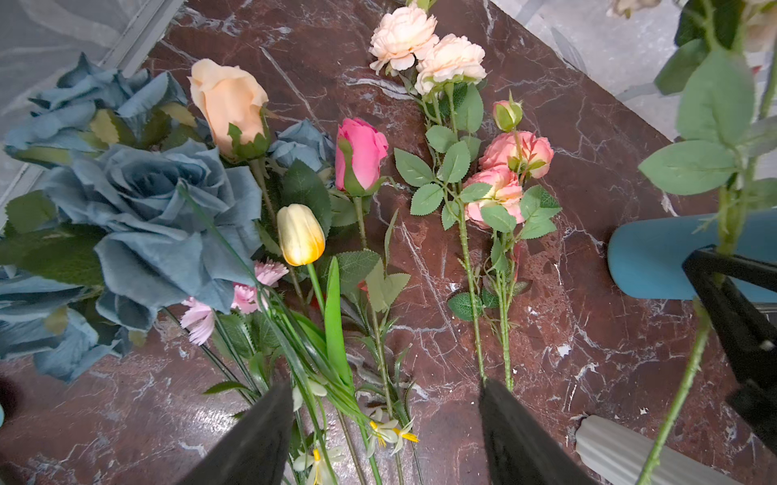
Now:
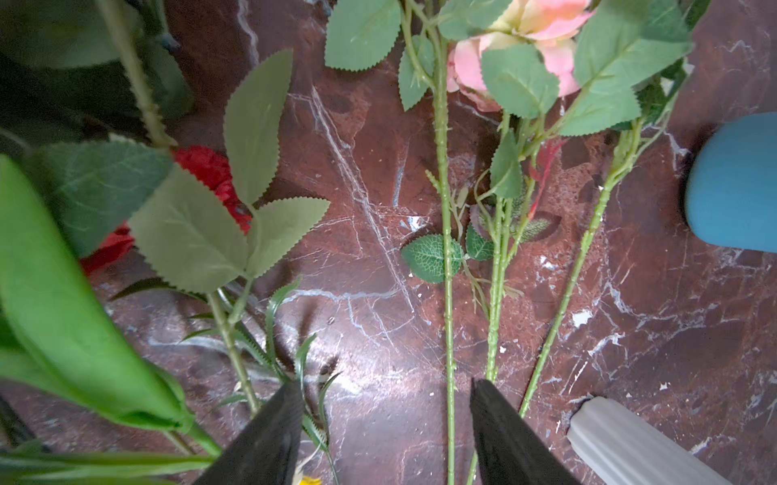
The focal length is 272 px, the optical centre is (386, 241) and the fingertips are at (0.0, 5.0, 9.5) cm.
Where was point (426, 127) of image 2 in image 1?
[455, 237]
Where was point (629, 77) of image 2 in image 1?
[545, 215]
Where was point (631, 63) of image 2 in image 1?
[543, 211]
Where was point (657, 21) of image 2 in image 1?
[545, 201]
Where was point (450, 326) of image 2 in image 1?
[480, 350]
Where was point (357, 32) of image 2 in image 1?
[424, 200]
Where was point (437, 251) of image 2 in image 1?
[467, 302]
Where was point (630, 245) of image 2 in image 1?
[583, 299]
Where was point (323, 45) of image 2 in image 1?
[409, 205]
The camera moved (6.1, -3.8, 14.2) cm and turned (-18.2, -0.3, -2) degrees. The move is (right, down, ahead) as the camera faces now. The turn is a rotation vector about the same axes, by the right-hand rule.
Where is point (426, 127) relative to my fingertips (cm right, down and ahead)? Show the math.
In image 1: (455, 237)
Lens distortion: small
Corrected for the turn = (455, 237) rotated by (18.2, 0.3, 2) degrees = (462, 150)
Disparity in x = 462 − 426 = 36 px
Pixels from centre = 462 − 386 = 76 px
Depth = (focal length × move right − pixels from centre × move ahead) / disparity = (272 × 6.1 − 76 × 14.2) / 36 = (1659.2 − 1079.2) / 36 = 580 / 36 = 16.1 cm
Right of the camera ≈ 2.4 cm
Down from the camera ≈ -6.3 cm
Offset = (right, down, depth) − fingertips = (2.4, -6.3, 16.1) − (0.0, 5.0, 9.5) = (2.4, -11.3, 6.6) cm
Would the fingertips close on that exact spot? no
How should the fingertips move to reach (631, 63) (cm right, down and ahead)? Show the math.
In image 1: (543, 211)
Lens distortion: small
Corrected for the turn = (543, 211) rotated by (18.2, 0.3, 2) degrees = (562, 123)
Disparity in x = 562 − 631 = -69 px
Pixels from centre = 562 − 386 = 176 px
Depth = (focal length × move right − pixels from centre × move ahead) / disparity = (272 × 6.1 − 176 × 14.2) / (-69) = (1659.2 − 2499.2) / (-69) = -840 / (-69) = 12.2 cm
Right of the camera ≈ 11.0 cm
Down from the camera ≈ -7.5 cm
Offset = (right, down, depth) − fingertips = (11.0, -7.5, 12.2) − (0.0, 5.0, 9.5) = (11.0, -12.5, 2.7) cm
Would the fingertips close on that exact spot? no
